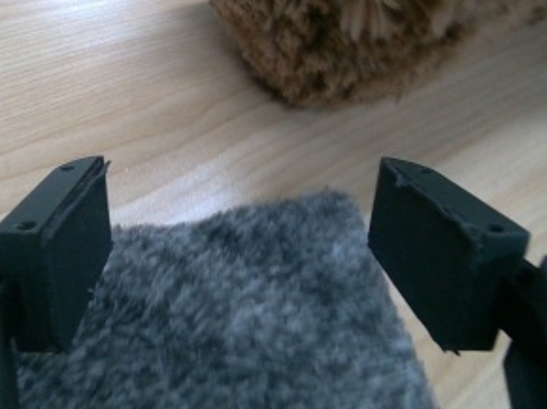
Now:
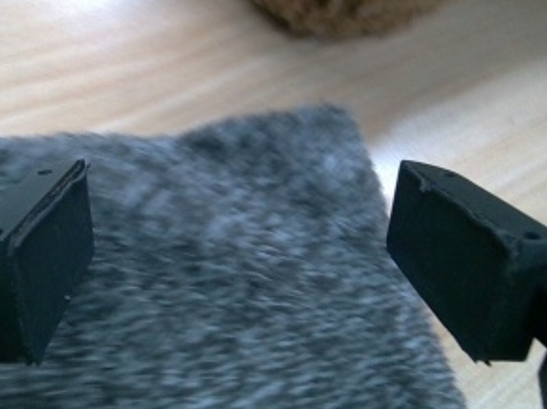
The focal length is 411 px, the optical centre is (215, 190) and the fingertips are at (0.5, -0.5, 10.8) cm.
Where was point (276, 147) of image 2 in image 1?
[286, 237]
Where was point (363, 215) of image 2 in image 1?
[368, 301]
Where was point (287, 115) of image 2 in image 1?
[295, 205]
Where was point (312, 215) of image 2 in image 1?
[322, 303]
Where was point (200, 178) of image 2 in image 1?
[219, 269]
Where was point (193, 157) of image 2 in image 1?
[210, 247]
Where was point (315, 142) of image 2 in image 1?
[323, 231]
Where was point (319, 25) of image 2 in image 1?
[316, 100]
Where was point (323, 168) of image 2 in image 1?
[331, 257]
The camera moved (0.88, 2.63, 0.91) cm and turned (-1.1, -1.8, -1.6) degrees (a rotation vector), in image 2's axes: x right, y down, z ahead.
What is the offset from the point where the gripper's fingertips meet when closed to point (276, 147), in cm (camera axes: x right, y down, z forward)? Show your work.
Match in image 1: (286, 237)
Lens distortion: small
Corrected for the turn = (286, 237) rotated by (1.1, 1.8, 1.6) degrees = (298, 231)
Shift in y = 231 - 147 = 84 px
Pixels from centre = 231 - 190 = 41 px
Depth = (focal length * move down - pixels from centre * move ahead) / shift = (411 * 2.63 - 41 * 0.91) / 84 = (1080.93 - 37.31) / 84 = 1043.62 / 84 = 12.4 cm
Right of the camera = (x - centre x) * depth / focal length = (276 - 215) * 12.4 / 411 = 1.8 cm
Down from the camera = (y - centre y) * depth / focal length = (147 - 190) * 12.4 / 411 = -1.3 cm
Offset = (right, down, depth) - fingertips = (1.8, -1.3, 12.4) - (0.5, -0.5, 10.8) = (1.3, -0.8, 1.6) cm
Between the fingers? no
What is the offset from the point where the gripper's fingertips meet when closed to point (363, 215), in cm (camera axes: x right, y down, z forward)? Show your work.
Match in image 1: (368, 301)
Lens distortion: small
Corrected for the turn = (368, 301) rotated by (1.1, 1.8, 1.6) degrees = (379, 298)
Shift in y = 298 - 215 = 83 px
Pixels from centre = 298 - 190 = 108 px
Depth = (focal length * move down - pixels from centre * move ahead) / shift = (411 * 2.63 - 108 * 0.91) / 83 = (1080.93 - 98.28) / 83 = 982.65 / 83 = 11.8 cm
Right of the camera = (x - centre x) * depth / focal length = (363 - 215) * 11.8 / 411 = 4.2 cm
Down from the camera = (y - centre y) * depth / focal length = (215 - 190) * 11.8 / 411 = 0.7 cm
Offset = (right, down, depth) - fingertips = (4.2, 0.7, 11.8) - (0.5, -0.5, 10.8) = (3.7, 1.2, 1.0) cm
Between the fingers? maybe
